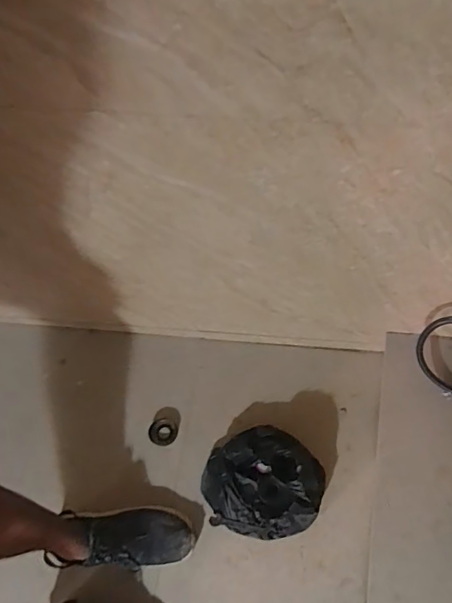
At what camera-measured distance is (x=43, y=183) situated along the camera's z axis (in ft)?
2.572

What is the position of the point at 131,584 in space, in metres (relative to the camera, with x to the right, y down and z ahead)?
(-0.173, 0.578, 0.946)

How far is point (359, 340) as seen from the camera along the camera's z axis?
3.314ft

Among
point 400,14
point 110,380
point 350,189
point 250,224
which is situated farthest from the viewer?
point 110,380

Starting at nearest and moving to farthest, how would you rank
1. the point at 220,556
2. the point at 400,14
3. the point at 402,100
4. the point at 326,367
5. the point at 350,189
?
the point at 400,14 → the point at 402,100 → the point at 350,189 → the point at 220,556 → the point at 326,367

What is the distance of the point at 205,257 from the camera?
33.17 inches

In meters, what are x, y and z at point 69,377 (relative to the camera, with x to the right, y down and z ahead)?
(-0.327, 0.197, 1.204)

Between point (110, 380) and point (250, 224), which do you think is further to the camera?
point (110, 380)

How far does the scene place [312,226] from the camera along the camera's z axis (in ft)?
2.330

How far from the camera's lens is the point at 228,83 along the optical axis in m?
0.536

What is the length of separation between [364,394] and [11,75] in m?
0.777

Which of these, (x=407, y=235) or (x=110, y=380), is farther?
(x=110, y=380)

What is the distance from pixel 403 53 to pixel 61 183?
1.631 ft

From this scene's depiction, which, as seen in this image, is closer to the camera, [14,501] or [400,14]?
[400,14]

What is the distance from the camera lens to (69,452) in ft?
3.678

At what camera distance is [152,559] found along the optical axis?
0.929m

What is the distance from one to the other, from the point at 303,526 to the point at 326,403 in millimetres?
267

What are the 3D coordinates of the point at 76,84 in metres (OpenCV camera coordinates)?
(-0.138, -0.218, 0.607)

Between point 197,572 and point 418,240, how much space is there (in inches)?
30.69

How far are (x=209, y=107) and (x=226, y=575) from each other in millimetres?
846

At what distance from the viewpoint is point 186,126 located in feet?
1.973

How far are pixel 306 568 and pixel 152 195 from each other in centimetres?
74.6

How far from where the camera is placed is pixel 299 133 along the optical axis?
56.7 centimetres
